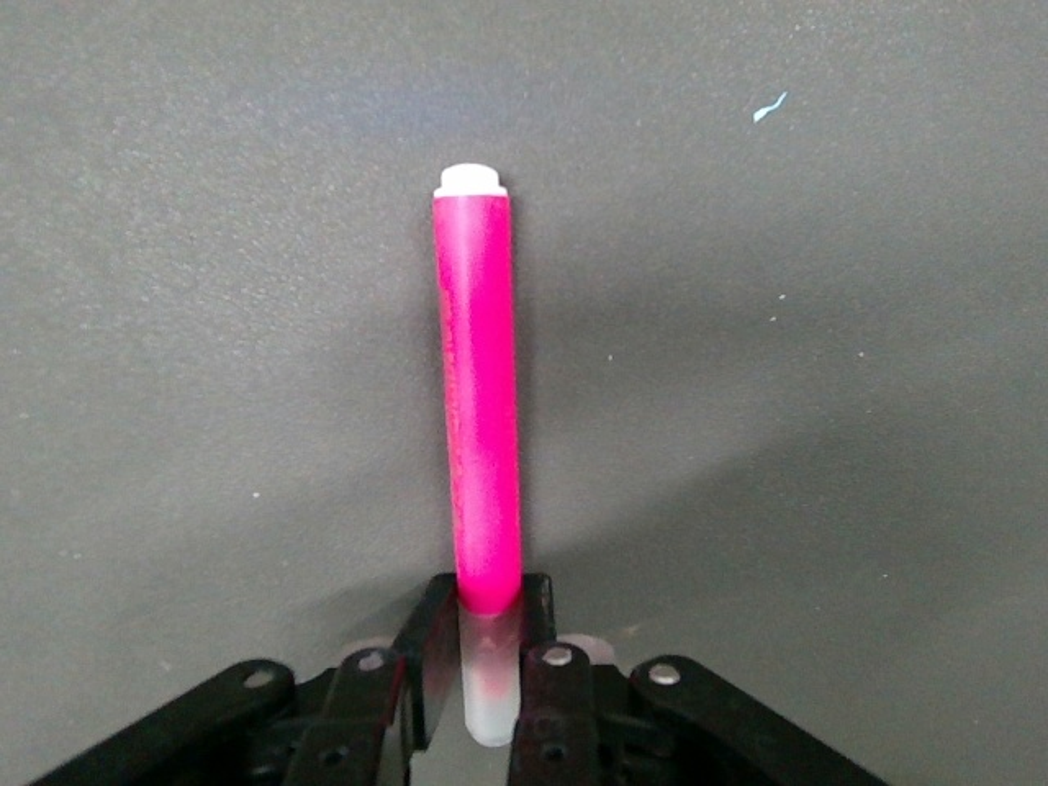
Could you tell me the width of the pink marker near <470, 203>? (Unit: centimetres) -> approximately 1.5 centimetres
